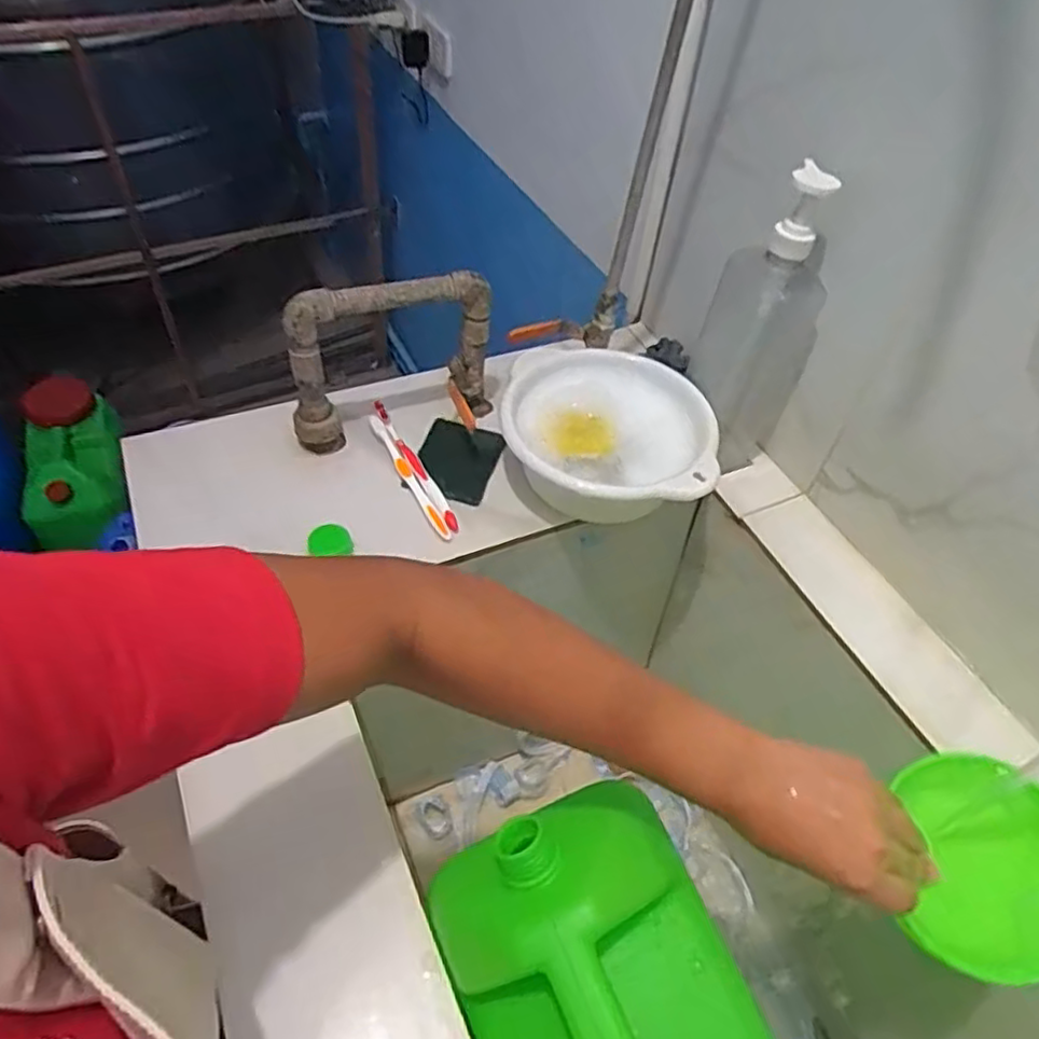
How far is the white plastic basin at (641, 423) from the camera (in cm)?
70.7
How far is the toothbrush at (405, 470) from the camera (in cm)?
71.1
